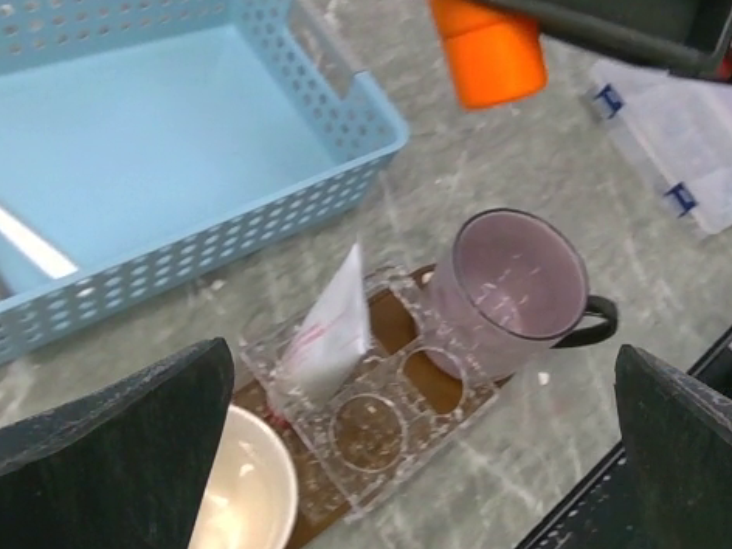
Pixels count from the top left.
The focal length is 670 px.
Query: Estimate the depth separation of the spot at (11, 183) relative to the spot at (109, 441).
Result: 13.7 inches
Query: I want to know how far the spot at (545, 366) is from the camera.
Result: 19.7 inches
Query: What's the range from the camera to the spot at (681, 419)?
Result: 4.0 inches
Query: Range to the spot at (704, 456)?
Result: 3.6 inches
Query: Can you estimate how far the spot at (658, 62) is from the spot at (545, 366)?
Result: 13.7 inches
Query: What is the range offset of the spot at (608, 208) behind the spot at (658, 62)?
Result: 16.4 inches
